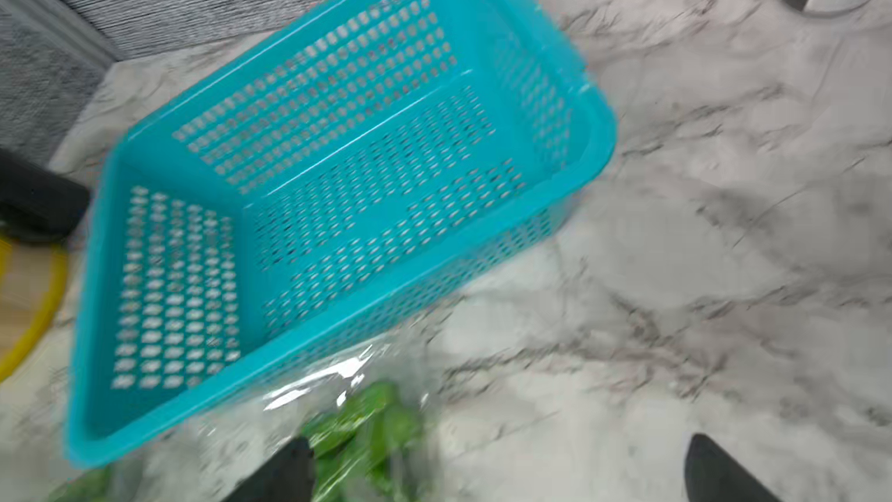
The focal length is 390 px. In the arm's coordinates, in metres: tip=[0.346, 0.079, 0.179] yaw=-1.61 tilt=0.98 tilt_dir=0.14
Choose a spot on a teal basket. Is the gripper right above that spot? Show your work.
Teal basket: pixel (395, 144)
Where the gripper would land: (569, 466)
Offset right in the image ≈ -0.151 m
Offset up in the image ≈ 0.261 m
Image right, in the arm's axes = (cos(yaw), sin(yaw)) = (cos(-1.61), sin(-1.61)) = (-0.039, -0.999)
Image up, in the arm's axes = (-sin(yaw), cos(yaw)) = (0.999, -0.039)
Move = offset right · image right + offset up · image up = -0.151 · (-0.039, -0.999) + 0.261 · (0.999, -0.039) = (0.267, 0.141) m
Goal = tip + move = (0.346, 0.079) + (0.267, 0.141) = (0.613, 0.220) m
Length of the move = √(0.267² + 0.141²) = 0.302 m
Lined up (within 0.02 m)? 0.302 ≥ 0.02, so no
